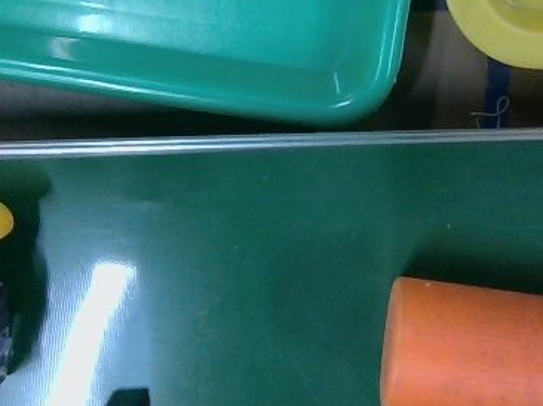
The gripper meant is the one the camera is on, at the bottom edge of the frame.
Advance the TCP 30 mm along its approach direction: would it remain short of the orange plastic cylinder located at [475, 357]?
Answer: Yes.
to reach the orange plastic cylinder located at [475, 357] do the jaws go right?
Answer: Yes.
